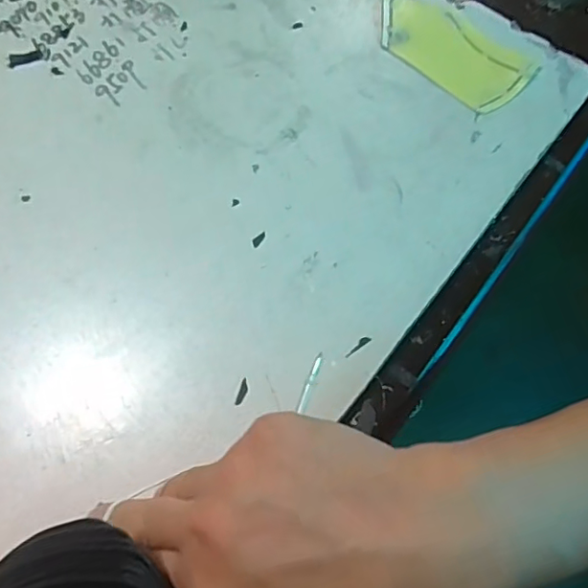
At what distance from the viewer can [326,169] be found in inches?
15.81

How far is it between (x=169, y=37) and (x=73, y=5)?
3.32 inches

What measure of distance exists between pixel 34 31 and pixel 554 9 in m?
0.423

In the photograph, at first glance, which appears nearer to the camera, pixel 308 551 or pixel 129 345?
pixel 308 551

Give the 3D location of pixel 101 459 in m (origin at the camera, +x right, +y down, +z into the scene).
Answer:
(-0.108, 0.093, 0.319)

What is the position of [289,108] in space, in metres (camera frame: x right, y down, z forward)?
(-0.003, -0.137, 0.421)

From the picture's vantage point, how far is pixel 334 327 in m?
0.356

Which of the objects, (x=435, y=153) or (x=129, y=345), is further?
(x=435, y=153)

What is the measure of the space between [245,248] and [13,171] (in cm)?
16.9

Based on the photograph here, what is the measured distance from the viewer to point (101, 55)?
1.420 ft

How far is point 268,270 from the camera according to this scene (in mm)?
369

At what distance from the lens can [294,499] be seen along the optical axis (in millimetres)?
195

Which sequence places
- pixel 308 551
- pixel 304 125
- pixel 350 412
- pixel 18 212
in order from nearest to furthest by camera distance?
pixel 308 551 → pixel 350 412 → pixel 18 212 → pixel 304 125

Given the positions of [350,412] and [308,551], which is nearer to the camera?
[308,551]

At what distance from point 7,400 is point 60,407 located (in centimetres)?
3.1

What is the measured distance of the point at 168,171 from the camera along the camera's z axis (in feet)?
1.292

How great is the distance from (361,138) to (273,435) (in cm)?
26.9

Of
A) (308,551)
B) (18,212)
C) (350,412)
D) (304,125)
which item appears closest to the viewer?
(308,551)

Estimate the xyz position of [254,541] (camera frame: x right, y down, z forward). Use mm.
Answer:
(-13, 84, 192)

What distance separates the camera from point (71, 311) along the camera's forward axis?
35.1cm

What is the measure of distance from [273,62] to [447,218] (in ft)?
0.592

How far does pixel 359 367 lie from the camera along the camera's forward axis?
347 mm

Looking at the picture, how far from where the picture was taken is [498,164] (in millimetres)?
410
